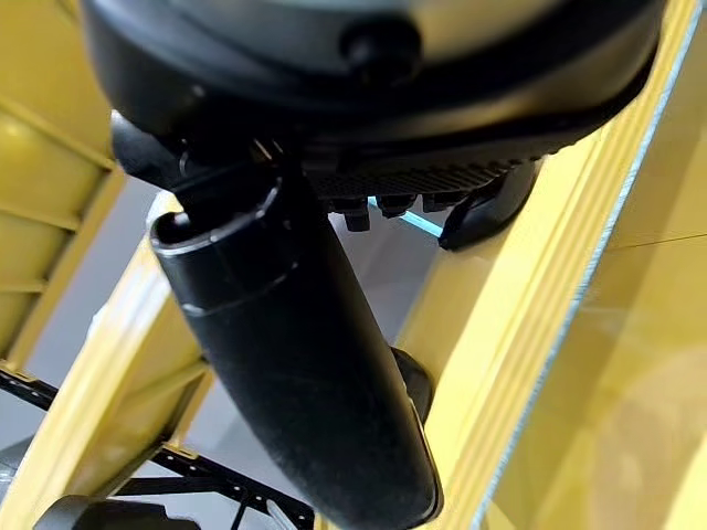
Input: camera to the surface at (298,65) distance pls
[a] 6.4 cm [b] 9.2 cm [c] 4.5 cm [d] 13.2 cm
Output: c
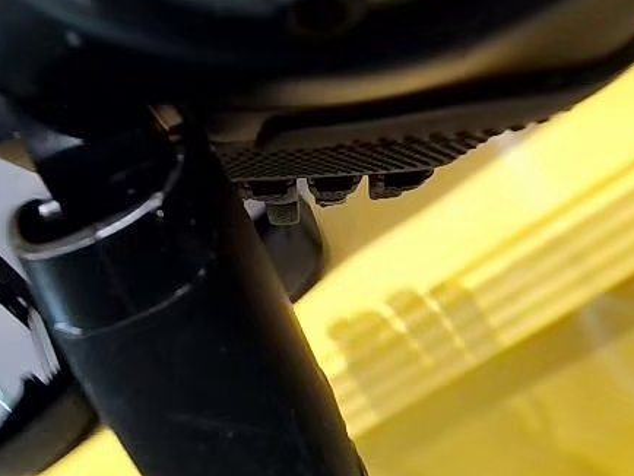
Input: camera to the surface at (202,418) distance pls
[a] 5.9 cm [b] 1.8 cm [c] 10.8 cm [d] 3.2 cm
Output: a
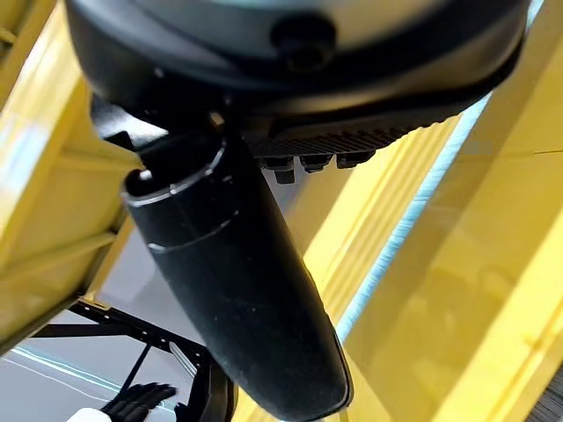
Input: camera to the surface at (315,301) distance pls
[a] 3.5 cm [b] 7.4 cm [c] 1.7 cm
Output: b
